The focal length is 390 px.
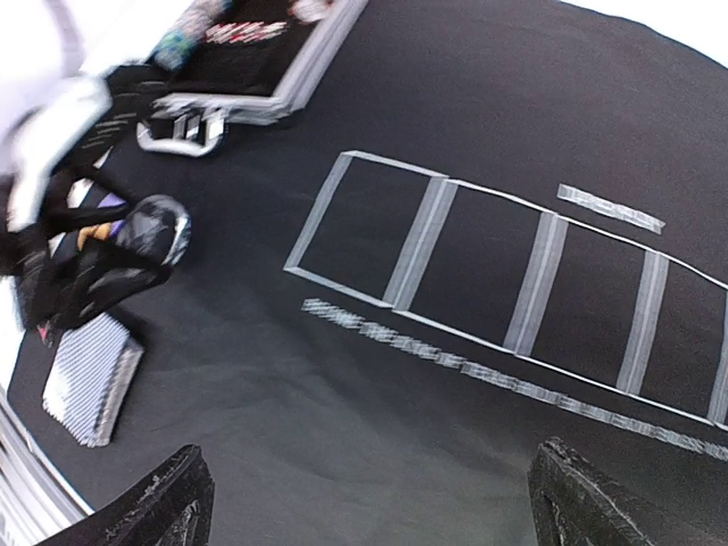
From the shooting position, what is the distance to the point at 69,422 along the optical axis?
22.1 centimetres

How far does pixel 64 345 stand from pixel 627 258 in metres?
0.416

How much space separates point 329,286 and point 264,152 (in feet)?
0.406

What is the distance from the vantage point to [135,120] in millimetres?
149

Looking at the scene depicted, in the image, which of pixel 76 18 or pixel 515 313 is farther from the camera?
pixel 76 18

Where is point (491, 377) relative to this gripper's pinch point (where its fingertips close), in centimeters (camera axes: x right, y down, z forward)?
(7.0, 0.8, 11.4)

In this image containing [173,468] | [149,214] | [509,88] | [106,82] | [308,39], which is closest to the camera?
[173,468]

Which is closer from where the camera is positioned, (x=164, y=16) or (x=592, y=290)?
(x=592, y=290)

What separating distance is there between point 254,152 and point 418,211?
14.0cm

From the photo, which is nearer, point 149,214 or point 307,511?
point 307,511

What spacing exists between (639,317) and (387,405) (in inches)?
6.52

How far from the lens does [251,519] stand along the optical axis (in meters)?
0.205

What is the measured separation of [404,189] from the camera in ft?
0.831

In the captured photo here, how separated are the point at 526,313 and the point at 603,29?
289 millimetres

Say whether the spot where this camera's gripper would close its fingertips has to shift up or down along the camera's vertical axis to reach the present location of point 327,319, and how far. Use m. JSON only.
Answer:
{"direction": "up", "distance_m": 0.023}

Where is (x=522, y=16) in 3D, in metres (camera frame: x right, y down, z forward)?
(0.145, -0.236, 0.287)

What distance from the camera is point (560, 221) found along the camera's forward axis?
0.743 feet

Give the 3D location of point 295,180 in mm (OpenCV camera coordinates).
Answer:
(-51, -65, 272)

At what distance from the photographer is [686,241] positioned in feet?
0.669

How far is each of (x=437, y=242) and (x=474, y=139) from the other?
8.3 cm

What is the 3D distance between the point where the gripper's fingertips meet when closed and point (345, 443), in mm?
128

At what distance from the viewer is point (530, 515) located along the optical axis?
0.582 feet

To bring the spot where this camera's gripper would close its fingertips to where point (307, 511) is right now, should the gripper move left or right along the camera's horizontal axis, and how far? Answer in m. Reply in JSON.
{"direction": "left", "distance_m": 0.037}

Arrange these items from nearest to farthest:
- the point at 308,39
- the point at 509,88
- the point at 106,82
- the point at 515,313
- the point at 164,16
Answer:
1. the point at 106,82
2. the point at 515,313
3. the point at 509,88
4. the point at 308,39
5. the point at 164,16

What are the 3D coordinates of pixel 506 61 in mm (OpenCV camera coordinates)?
(115, -171, 272)

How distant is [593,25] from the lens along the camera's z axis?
0.271 metres

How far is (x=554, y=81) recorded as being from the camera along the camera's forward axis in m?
0.259
